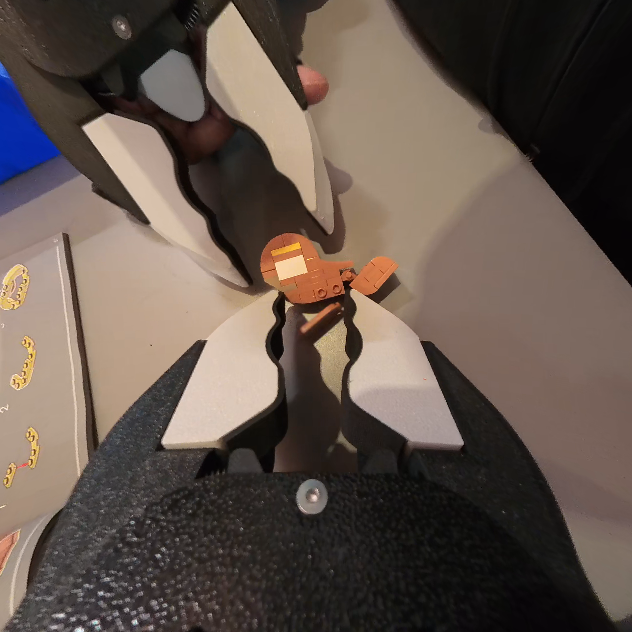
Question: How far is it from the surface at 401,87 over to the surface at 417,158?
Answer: Going straight from the surface at 401,87 to the surface at 417,158 covers 61 millimetres.

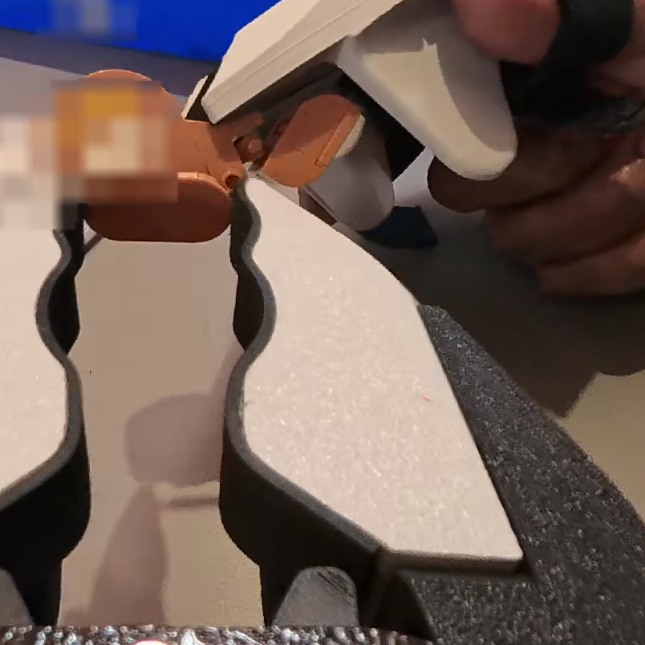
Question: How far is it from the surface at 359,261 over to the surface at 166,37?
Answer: Going straight from the surface at 359,261 to the surface at 166,37 covers 283 millimetres.

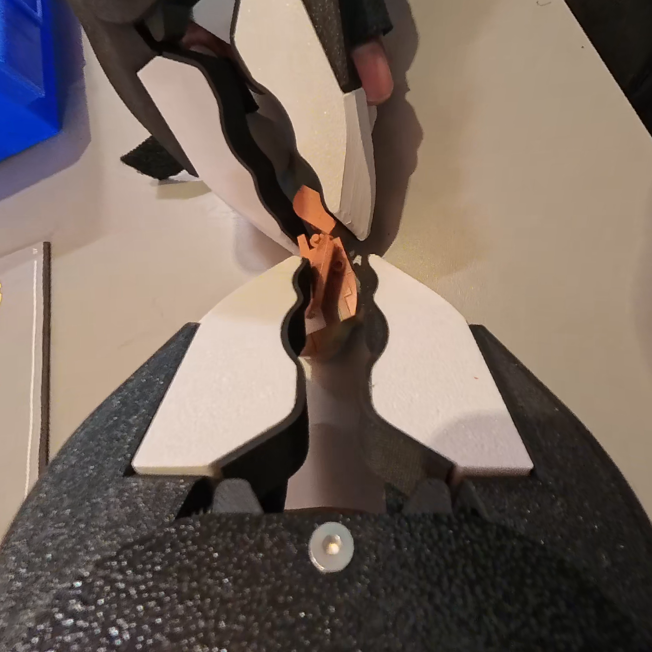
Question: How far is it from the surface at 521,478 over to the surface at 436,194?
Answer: Going straight from the surface at 521,478 to the surface at 436,194 covers 132 millimetres.

